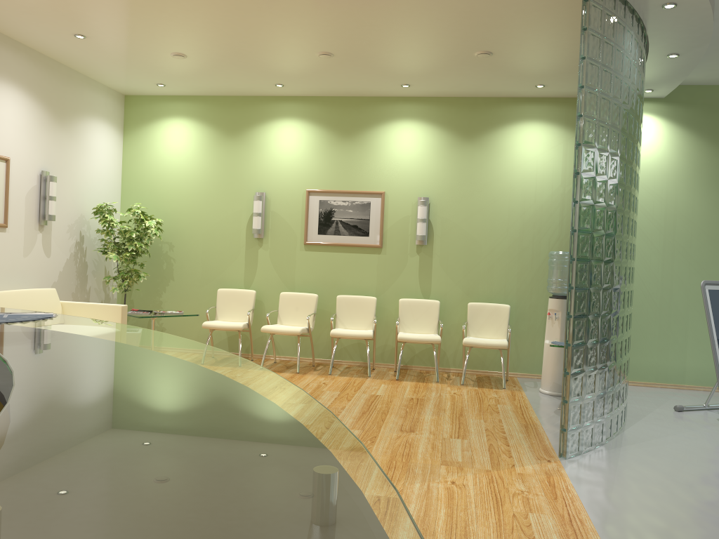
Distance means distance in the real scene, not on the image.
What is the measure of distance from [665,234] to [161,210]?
6.22m

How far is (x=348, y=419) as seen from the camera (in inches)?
203

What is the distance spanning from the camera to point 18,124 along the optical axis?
6284 millimetres

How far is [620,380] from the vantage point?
5.05 m

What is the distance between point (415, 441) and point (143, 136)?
18.7ft

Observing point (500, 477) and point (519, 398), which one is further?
point (519, 398)

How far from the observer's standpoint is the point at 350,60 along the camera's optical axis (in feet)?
20.8

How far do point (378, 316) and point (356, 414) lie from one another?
2493 mm

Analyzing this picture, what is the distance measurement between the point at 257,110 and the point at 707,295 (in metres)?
5.51

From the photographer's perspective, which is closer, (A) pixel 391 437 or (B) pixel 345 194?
(A) pixel 391 437

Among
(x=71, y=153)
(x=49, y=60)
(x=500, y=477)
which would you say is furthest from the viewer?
(x=71, y=153)

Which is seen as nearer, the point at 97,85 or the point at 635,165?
the point at 635,165

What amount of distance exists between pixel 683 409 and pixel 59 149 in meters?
7.08

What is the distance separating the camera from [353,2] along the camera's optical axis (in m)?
4.90

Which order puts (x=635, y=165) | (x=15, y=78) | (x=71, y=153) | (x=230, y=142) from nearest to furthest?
(x=635, y=165) < (x=15, y=78) < (x=71, y=153) < (x=230, y=142)

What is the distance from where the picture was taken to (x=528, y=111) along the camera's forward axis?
7422mm

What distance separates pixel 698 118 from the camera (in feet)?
23.4

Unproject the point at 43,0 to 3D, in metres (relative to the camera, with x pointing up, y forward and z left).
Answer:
(2.23, 5.15, 2.61)

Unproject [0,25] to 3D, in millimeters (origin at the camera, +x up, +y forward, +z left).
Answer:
(2270, 5793, 3341)

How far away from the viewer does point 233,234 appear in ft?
26.3

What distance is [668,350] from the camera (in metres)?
7.21

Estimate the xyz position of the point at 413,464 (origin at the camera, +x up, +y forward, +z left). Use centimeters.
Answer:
(-128, 409, -35)

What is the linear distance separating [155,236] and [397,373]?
3.68m
